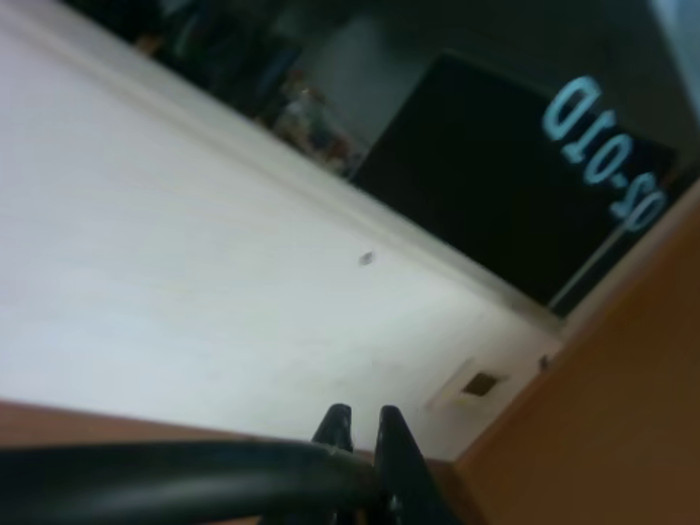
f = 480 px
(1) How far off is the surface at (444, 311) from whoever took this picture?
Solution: Its depth is about 73.0cm.
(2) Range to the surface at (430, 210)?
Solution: About 67.2cm.
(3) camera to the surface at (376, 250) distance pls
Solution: Approximately 60.7cm.
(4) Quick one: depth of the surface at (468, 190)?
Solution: The depth is 67.7cm.
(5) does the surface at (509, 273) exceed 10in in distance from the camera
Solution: yes
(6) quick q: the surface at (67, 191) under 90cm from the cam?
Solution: yes
